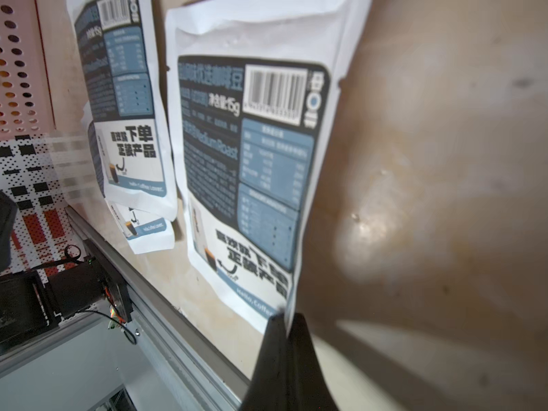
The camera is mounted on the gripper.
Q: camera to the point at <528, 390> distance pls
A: The point at <528, 390> sits about 5.4 centimetres away.
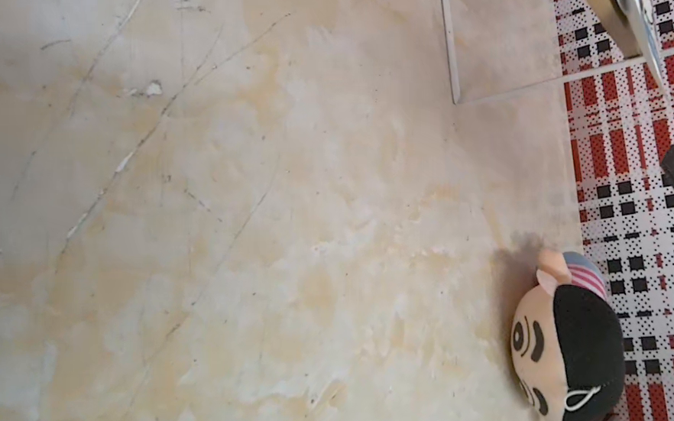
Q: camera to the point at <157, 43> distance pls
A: The point at <157, 43> sits about 24.8 centimetres away.
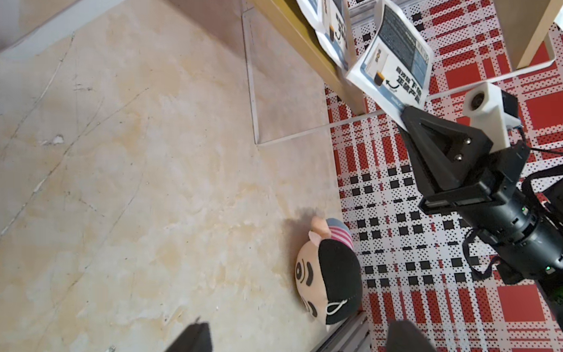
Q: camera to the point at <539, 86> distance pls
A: The point at <539, 86> sits about 62.3 centimetres away.
